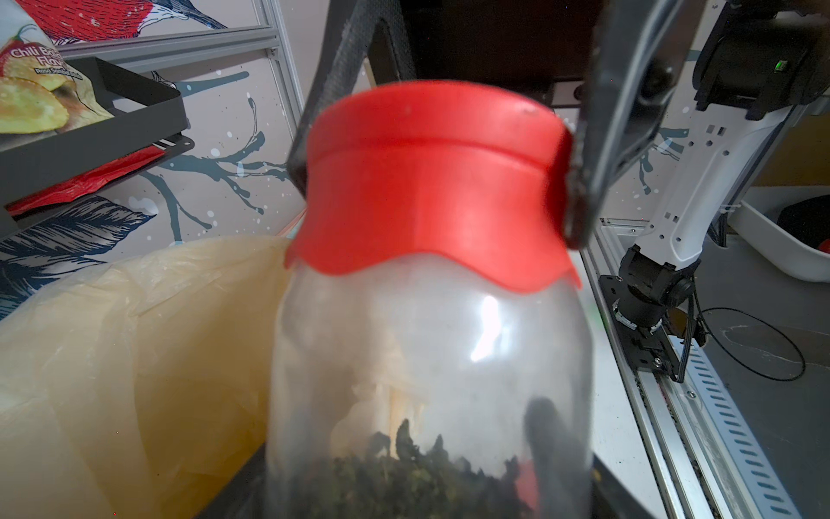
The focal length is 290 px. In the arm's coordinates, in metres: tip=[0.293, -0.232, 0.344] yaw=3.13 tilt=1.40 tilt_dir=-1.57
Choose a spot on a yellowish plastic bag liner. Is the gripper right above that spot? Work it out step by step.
Yellowish plastic bag liner: pixel (136, 348)
Going straight down, the gripper lands: below the image
Error right in the image ≈ -0.228 m
Error up in the image ≈ 0.097 m
Image right, in the arm's axes = (cos(yaw), sin(yaw)) = (cos(3.13), sin(3.13)) = (-1.000, 0.012)
Image up, in the arm's axes = (-sin(yaw), cos(yaw)) = (-0.012, -1.000)
Move = error right · image right + error up · image up = -0.228 · (-1.000, 0.012) + 0.097 · (-0.012, -1.000) = (0.227, -0.100) m
Goal = tip + move = (0.293, -0.232) + (0.227, -0.100) = (0.520, -0.332) m
Length of the move = √(0.227² + (-0.100)²) = 0.248 m
Lined up (within 0.02 m)? 0.248 ≥ 0.02, so no
